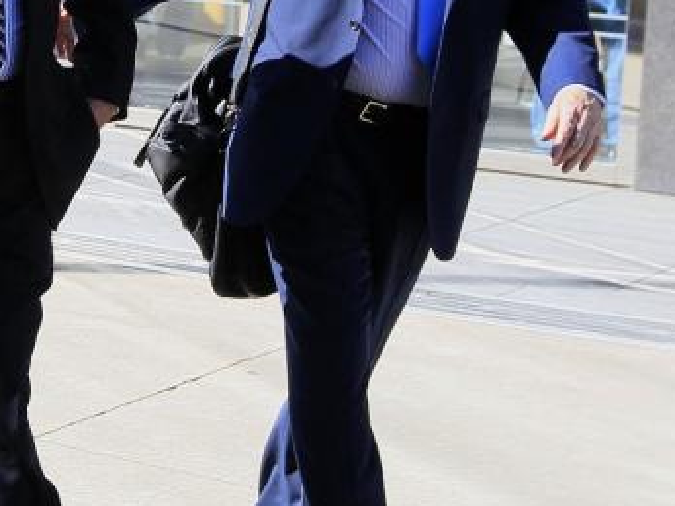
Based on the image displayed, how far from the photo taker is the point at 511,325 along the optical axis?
7084 mm

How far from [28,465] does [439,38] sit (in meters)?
1.08

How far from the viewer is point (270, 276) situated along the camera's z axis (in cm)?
439

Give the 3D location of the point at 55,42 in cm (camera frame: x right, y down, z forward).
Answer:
(-50, -38, 402)

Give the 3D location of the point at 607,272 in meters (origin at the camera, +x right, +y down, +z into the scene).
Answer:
(0.95, 0.07, 8.08)

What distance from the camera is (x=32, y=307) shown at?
154 inches

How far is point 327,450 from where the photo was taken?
4143mm

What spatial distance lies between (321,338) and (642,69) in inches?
238

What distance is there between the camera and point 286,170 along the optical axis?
4.09 m

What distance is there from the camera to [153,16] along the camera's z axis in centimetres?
1180

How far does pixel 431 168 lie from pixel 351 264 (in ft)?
0.74

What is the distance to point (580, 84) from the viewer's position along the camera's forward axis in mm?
4127

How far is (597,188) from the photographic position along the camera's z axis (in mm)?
10086

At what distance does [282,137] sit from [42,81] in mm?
474

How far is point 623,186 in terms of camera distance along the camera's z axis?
10.1m

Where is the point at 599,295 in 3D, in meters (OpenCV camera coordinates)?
(0.87, 0.14, 7.63)

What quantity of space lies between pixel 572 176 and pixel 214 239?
6.18 m
